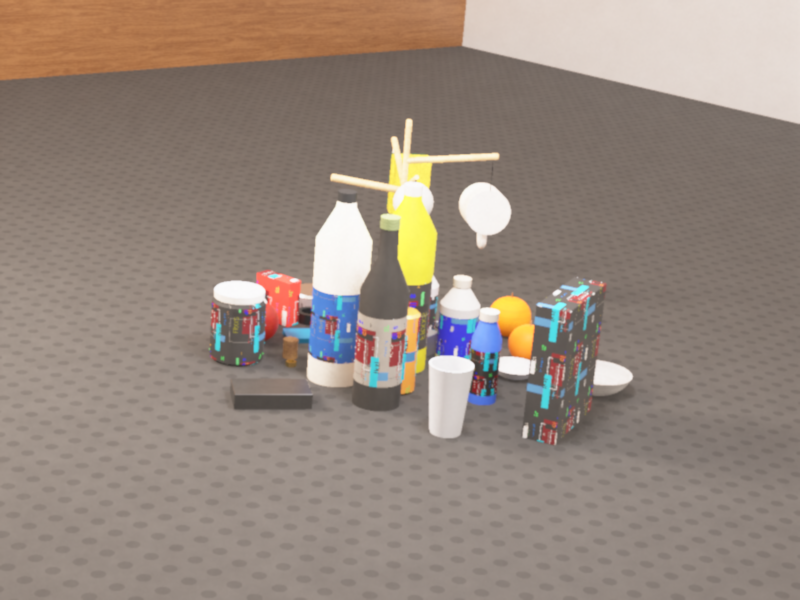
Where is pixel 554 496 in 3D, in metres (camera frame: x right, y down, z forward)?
(0.214, 0.272, 2.133)

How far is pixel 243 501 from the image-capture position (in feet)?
6.69

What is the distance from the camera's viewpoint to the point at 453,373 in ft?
7.40

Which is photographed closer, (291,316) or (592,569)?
(592,569)

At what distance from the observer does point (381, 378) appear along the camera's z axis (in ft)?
7.73

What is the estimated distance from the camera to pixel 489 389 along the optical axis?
242.8 centimetres

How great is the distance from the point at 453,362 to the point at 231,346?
0.39 m

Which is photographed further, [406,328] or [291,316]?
[291,316]

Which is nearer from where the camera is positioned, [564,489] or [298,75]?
[564,489]

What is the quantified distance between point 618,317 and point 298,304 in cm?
62.5

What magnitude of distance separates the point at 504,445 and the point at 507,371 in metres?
0.30

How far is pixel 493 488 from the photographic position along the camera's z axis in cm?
214.2

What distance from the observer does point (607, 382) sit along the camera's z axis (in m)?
2.56

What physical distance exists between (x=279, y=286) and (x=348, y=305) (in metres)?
0.32

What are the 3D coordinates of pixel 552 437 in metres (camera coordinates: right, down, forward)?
(0.228, 0.206, 2.301)

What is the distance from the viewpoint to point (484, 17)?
5.87 m

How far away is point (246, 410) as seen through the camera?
7.665 ft

